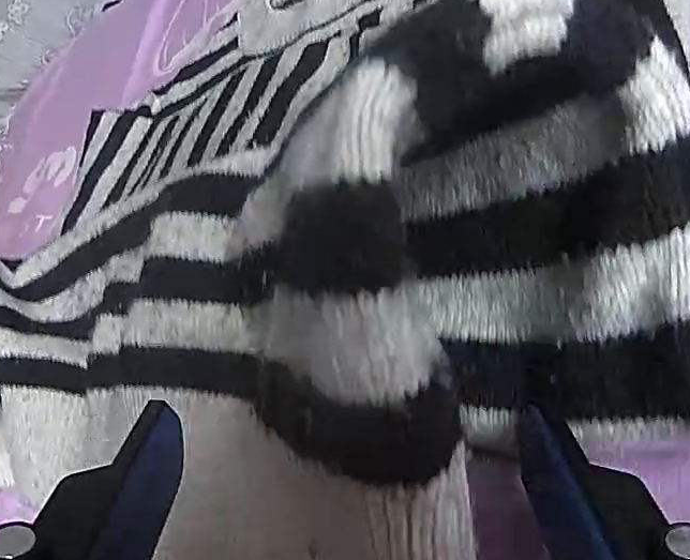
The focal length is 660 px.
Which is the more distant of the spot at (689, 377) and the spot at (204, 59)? Of the spot at (689, 377) and the spot at (204, 59), the one with the larger depth is the spot at (204, 59).
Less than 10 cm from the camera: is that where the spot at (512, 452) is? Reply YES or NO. NO
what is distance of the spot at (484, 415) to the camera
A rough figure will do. The spot at (484, 415) appears at a camera distance of 13 cm.
